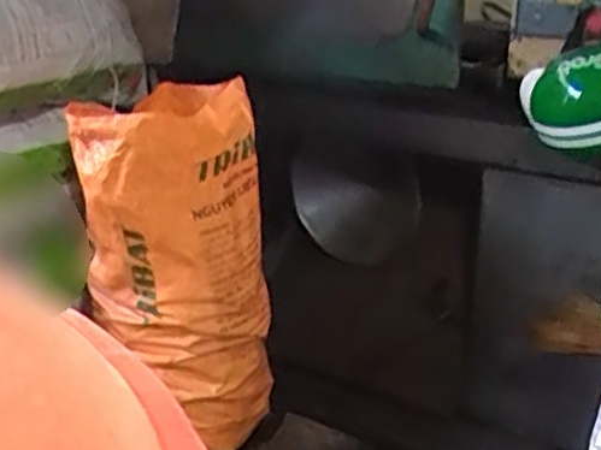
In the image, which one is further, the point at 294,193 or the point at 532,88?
the point at 294,193

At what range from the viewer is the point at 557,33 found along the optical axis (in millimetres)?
1773

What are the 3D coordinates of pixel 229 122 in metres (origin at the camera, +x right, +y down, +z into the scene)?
(-0.127, -0.184, 1.527)

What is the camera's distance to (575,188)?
5.452 ft

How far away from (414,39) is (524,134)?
0.295 m

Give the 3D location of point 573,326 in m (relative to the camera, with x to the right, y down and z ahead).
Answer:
(0.474, 0.177, 1.458)

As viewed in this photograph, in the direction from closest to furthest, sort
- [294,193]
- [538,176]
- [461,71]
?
[538,176] → [461,71] → [294,193]

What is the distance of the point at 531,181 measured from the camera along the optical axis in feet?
5.584

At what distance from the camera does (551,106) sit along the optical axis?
1572 millimetres

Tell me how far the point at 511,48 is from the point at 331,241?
29.95 inches

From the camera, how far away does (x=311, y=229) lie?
228.2 centimetres

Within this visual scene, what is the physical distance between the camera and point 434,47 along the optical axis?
166.1 centimetres

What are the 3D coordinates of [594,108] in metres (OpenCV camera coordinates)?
(0.519, -0.206, 1.485)

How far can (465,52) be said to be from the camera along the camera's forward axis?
1.853 m

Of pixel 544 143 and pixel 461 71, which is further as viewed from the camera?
pixel 461 71

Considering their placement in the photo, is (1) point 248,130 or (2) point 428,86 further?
(2) point 428,86

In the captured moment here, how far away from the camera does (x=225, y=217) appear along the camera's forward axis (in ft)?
5.039

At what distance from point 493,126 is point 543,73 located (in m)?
0.198

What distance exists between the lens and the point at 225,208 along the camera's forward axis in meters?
1.530

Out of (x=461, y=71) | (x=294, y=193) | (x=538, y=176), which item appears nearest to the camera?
(x=538, y=176)

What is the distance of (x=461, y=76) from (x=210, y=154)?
689 mm

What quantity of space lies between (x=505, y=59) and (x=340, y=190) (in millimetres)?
600

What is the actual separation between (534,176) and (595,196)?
126 mm
